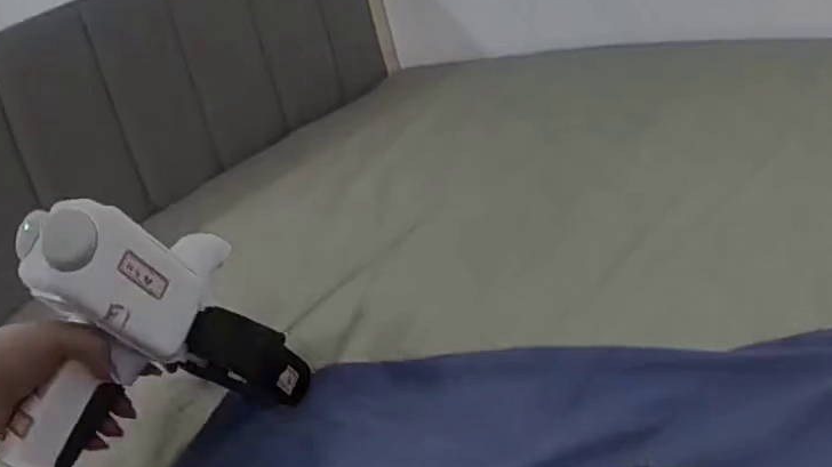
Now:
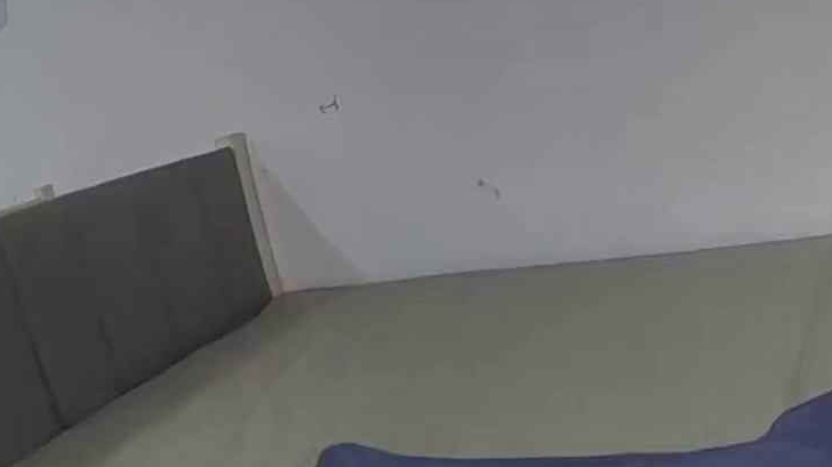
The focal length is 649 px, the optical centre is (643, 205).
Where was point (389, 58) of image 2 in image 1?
out of view
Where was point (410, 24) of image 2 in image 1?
out of view
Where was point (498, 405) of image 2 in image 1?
[633, 181]
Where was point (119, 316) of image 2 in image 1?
[217, 95]
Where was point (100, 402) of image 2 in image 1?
[193, 186]
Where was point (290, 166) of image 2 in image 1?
out of view
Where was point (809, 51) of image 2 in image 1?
out of view
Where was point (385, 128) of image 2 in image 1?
out of view
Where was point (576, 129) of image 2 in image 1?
out of view
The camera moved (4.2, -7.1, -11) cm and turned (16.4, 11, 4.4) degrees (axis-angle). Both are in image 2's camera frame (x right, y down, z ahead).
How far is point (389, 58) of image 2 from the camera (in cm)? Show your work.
Match in image 1: out of view, so can't triangulate
Estimated depth: about 123.4 cm
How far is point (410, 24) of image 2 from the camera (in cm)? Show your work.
Match in image 1: out of view, so can't triangulate
Estimated depth: about 121.1 cm
